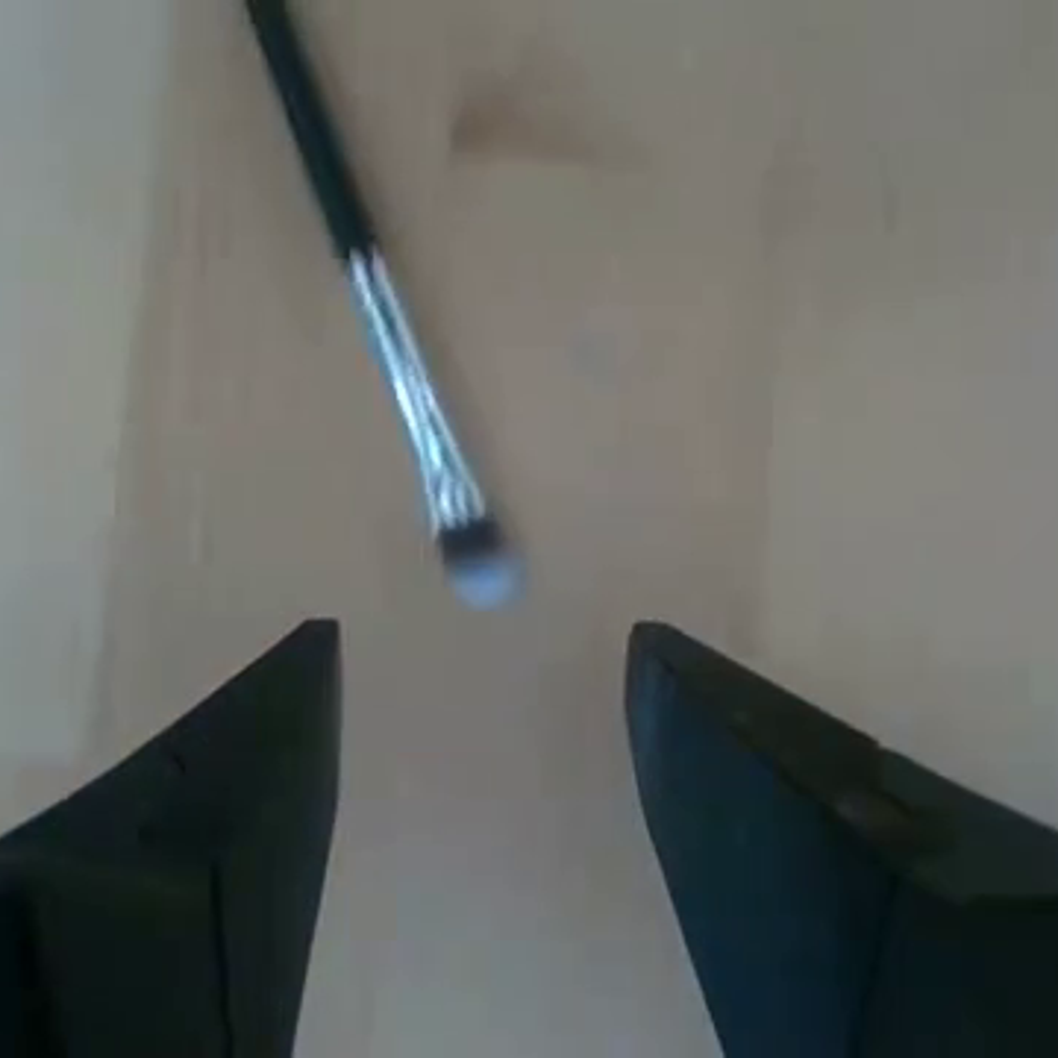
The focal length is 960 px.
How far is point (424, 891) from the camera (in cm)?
12.7
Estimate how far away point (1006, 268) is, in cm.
12.1
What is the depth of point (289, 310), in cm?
13.9
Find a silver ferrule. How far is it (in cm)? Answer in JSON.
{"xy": [451, 495], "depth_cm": 13.1}
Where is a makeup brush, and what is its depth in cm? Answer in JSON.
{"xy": [477, 556], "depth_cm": 13.0}
